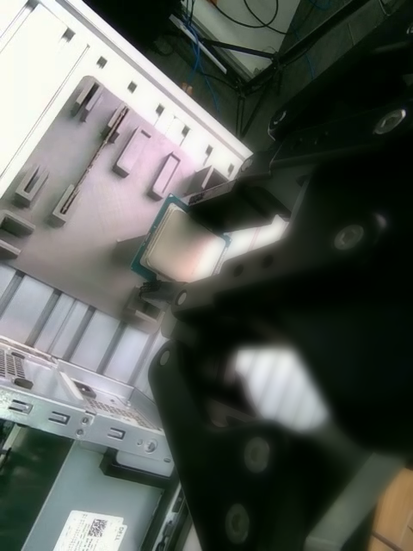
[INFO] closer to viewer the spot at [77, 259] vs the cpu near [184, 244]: The cpu near [184, 244]
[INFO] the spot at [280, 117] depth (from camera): 12 cm
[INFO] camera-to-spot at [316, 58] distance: 180 cm
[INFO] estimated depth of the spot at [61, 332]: 35 cm
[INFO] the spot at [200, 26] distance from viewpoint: 126 cm
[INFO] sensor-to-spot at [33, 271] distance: 34 cm
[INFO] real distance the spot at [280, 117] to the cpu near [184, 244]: 6 cm
